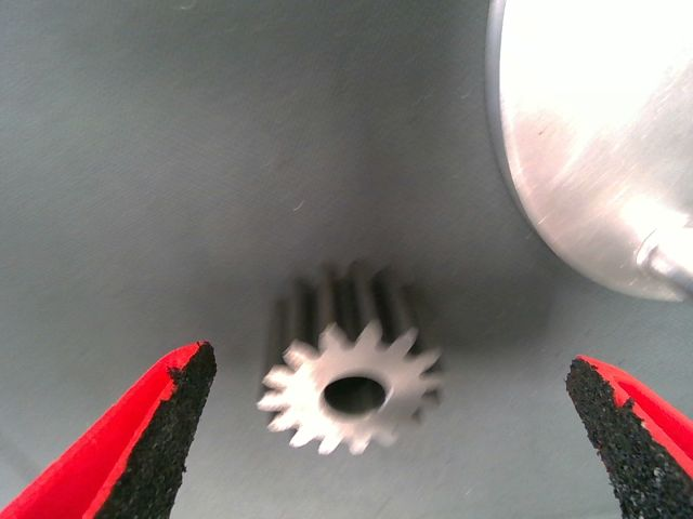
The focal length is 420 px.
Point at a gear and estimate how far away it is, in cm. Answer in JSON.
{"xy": [299, 384], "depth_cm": 8.8}
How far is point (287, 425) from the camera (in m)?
0.094
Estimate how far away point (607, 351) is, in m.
0.132
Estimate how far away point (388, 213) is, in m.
0.097
